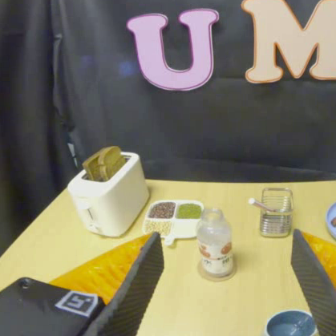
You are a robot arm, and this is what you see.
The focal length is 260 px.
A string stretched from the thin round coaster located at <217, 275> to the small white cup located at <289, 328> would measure 19.4 centimetres.
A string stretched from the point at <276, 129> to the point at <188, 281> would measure 59.4 centimetres.
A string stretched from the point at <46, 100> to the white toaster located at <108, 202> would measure 62.5 centimetres.
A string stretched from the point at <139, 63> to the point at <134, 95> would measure 12.8 centimetres.
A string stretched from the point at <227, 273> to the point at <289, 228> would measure 19.5 centimetres.
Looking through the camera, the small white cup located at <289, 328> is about 30.1 centimetres away.
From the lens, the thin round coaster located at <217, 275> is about 47.2 centimetres away.
